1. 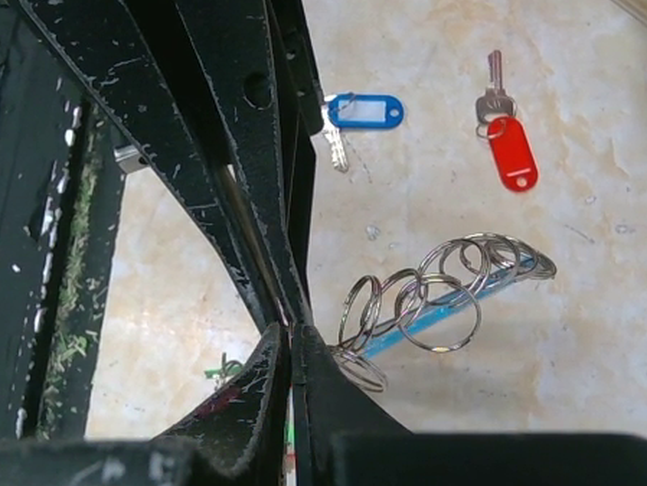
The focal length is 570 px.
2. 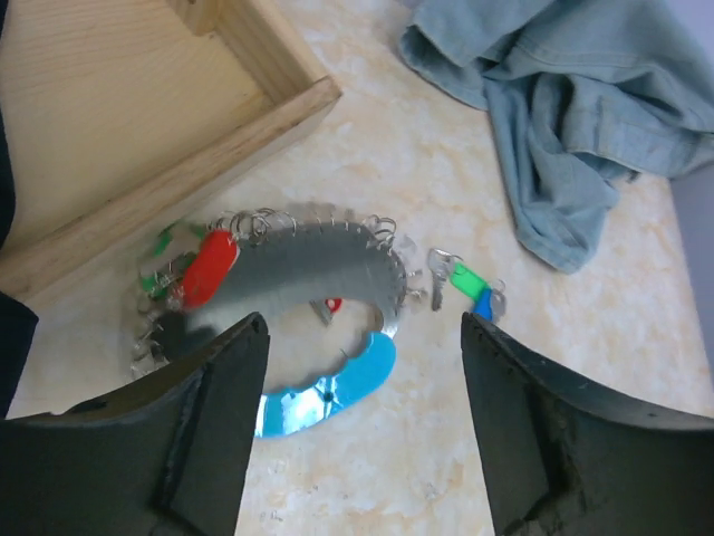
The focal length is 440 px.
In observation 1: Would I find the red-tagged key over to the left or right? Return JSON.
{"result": "right"}

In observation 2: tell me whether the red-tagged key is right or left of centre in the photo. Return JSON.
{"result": "left"}

